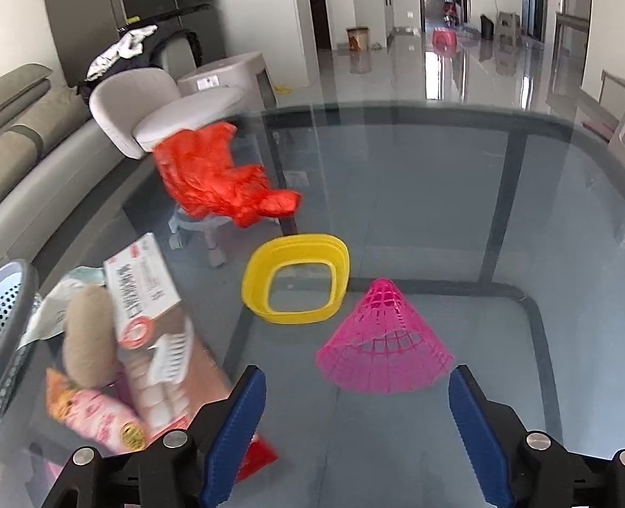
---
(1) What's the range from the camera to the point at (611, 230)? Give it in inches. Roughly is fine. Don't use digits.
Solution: nine inches
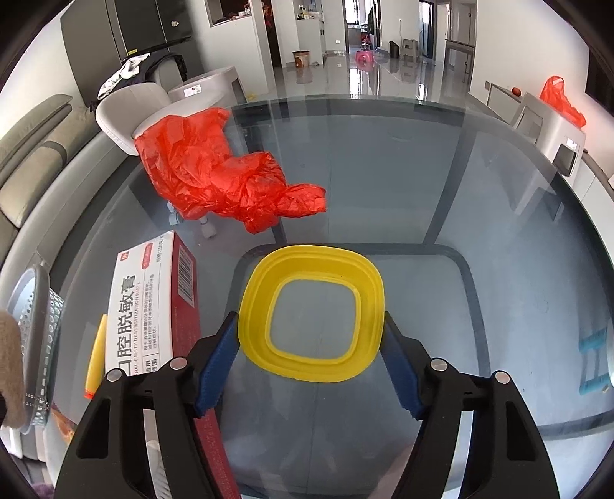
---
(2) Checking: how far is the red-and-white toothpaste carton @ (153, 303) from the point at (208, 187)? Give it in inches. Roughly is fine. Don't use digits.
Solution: three inches
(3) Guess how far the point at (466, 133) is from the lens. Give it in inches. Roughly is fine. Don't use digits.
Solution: eleven inches
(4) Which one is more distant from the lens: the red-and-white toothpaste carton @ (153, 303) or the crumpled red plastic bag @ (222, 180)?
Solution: the crumpled red plastic bag
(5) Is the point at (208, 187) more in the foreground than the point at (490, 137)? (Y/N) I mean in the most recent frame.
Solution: Y
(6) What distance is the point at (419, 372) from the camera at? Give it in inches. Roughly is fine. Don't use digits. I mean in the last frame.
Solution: three inches
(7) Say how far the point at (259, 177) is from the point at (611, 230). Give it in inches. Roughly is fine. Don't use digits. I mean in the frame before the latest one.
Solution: fourteen inches
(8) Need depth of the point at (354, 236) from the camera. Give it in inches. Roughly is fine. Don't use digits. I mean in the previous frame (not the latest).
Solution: eleven inches
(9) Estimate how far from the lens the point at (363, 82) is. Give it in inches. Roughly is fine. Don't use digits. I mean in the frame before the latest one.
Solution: ninety-three inches
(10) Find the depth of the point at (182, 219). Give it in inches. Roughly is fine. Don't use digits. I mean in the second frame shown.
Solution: eight inches
